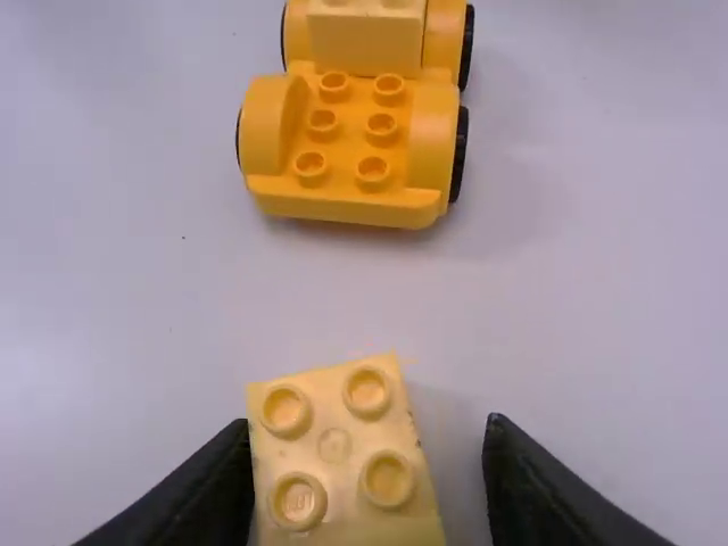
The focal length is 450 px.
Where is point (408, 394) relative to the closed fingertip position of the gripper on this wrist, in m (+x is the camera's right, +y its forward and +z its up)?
(0.010, 0.012, 0.007)

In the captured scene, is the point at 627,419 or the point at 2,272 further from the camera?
the point at 2,272

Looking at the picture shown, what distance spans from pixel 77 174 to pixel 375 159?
0.347 ft

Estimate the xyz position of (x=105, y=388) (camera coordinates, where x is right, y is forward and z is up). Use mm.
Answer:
(-66, 112, -28)

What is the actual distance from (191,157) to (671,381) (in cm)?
15.3

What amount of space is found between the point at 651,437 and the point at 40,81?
23.6 centimetres

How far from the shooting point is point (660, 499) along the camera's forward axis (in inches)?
3.68

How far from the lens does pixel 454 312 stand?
117mm

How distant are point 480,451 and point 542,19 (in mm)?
173

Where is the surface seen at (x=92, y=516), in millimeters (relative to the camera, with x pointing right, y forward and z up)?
(-60, 98, -53)

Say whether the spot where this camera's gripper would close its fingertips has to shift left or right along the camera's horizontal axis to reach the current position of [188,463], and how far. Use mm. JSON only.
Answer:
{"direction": "left", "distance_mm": 29}

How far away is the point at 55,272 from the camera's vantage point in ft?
0.427

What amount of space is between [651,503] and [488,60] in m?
0.148

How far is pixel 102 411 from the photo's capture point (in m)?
0.109

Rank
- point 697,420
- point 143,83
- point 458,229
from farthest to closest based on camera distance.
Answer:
point 143,83 → point 458,229 → point 697,420

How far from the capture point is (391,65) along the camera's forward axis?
128mm

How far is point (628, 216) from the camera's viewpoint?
0.129 m

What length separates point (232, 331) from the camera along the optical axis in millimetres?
118

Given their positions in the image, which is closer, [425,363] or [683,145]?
[425,363]

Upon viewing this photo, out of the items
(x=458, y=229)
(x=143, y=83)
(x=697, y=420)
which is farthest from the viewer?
(x=143, y=83)

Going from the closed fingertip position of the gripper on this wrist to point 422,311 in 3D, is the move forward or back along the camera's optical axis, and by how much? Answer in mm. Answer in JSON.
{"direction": "forward", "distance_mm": 23}

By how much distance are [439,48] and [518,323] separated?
0.274 ft

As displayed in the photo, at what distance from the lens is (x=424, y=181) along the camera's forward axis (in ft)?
0.363

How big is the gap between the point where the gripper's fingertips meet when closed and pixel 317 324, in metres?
0.034

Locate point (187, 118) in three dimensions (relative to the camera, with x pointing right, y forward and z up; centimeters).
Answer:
(-6.4, 15.9, 5.7)

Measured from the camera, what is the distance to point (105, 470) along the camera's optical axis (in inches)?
4.03

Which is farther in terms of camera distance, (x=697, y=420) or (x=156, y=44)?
(x=156, y=44)
